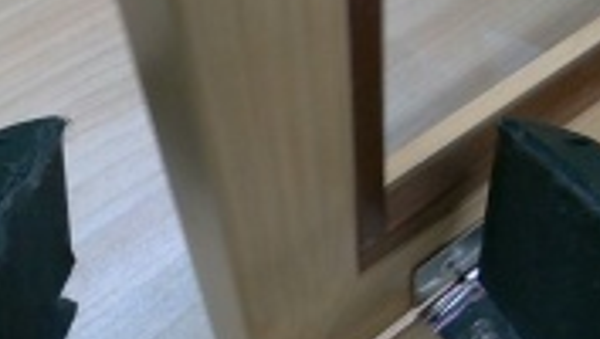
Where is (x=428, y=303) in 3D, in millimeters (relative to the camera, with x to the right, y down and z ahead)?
(19, 21, 114)

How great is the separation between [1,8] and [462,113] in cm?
17.6

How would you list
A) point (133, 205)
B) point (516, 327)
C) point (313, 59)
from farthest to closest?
point (133, 205) > point (516, 327) > point (313, 59)

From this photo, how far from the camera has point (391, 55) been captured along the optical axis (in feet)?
0.780

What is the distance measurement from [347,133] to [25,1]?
0.185m

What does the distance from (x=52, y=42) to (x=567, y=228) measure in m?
0.182

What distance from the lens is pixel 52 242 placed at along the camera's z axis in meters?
0.093

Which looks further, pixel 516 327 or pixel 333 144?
pixel 516 327

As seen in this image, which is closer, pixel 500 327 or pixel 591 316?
pixel 591 316

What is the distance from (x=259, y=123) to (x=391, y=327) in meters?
0.052

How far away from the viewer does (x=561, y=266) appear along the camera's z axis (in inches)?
3.43

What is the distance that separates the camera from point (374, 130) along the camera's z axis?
0.084 metres

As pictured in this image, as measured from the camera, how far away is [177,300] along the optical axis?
186 mm

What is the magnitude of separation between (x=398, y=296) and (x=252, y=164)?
4.4 centimetres

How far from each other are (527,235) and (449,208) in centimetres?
1.4

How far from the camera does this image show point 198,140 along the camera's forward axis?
71 mm

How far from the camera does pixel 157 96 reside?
0.072 meters

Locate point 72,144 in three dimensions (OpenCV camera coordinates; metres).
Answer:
(-0.066, -0.007, 0.206)

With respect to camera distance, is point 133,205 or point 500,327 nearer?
point 500,327

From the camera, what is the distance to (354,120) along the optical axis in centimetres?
8.1

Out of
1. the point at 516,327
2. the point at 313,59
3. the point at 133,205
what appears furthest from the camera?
the point at 133,205

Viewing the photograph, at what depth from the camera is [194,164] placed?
0.074 meters

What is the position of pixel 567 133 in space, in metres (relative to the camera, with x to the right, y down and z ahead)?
(0.033, -0.004, 0.097)
